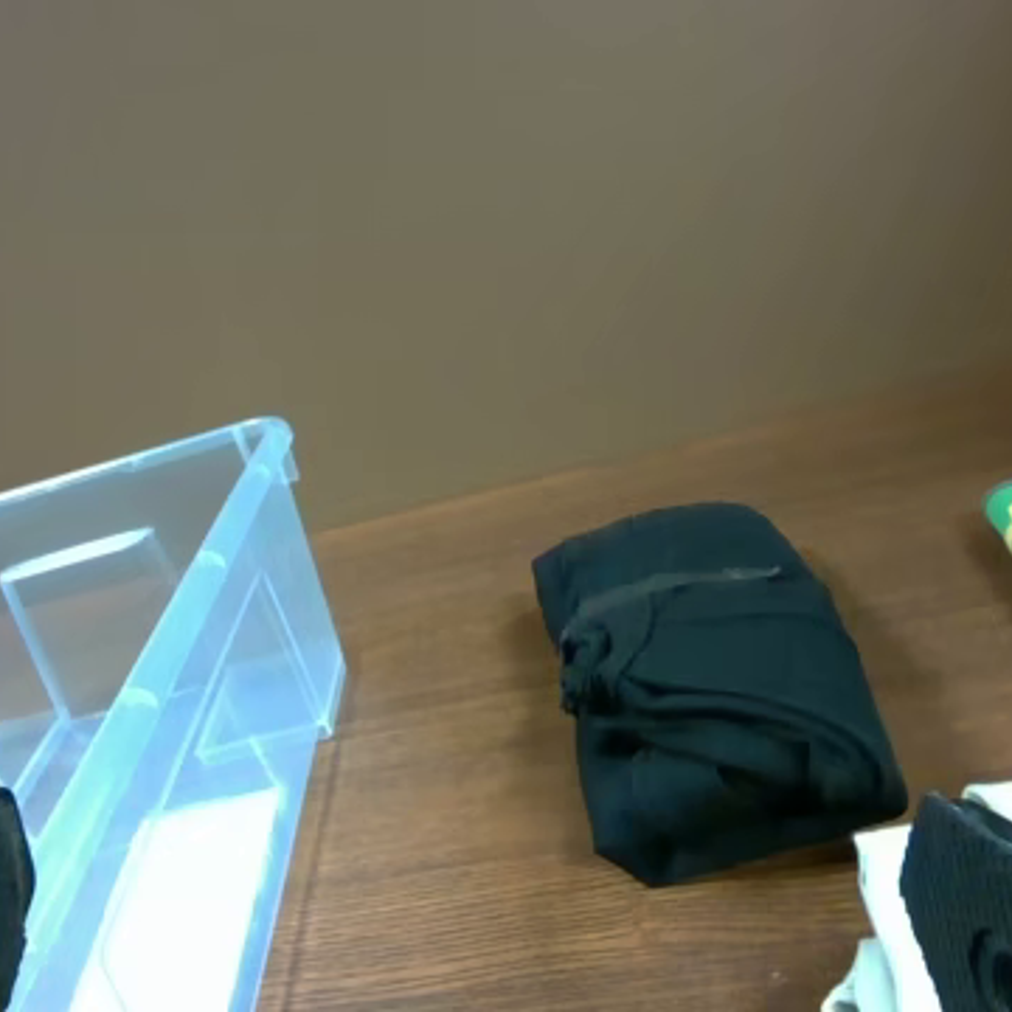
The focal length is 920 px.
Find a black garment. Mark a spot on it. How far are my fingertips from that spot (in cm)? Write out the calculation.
Where the fingertips would meet: at (487, 837), depth ≈ 9.5 cm
Black garment: at (737, 768), depth ≈ 28.6 cm
Ahead = object depth - fingertip depth = 28.6 - 9.5 = 19.1 cm
Right of the fingertips ≈ 7.8 cm
Down from the fingertips ≈ 4.9 cm
Distance = √(ahead² + right² + down²) = √(19.1² + 7.8² + 4.9²) = 21.2 cm
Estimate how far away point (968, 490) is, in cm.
45.8
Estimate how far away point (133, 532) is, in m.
0.476
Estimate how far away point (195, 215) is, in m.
0.557
